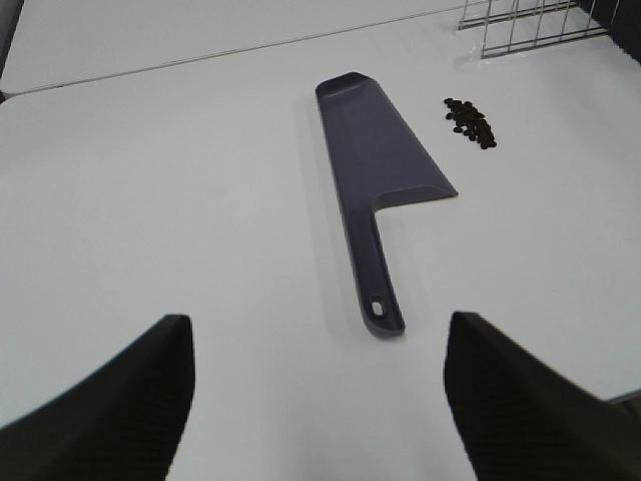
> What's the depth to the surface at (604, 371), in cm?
37.1 centimetres
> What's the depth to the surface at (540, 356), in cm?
38.2 centimetres
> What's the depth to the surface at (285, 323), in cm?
41.5 centimetres
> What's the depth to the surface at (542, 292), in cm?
41.8 centimetres
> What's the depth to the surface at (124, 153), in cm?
57.4 centimetres
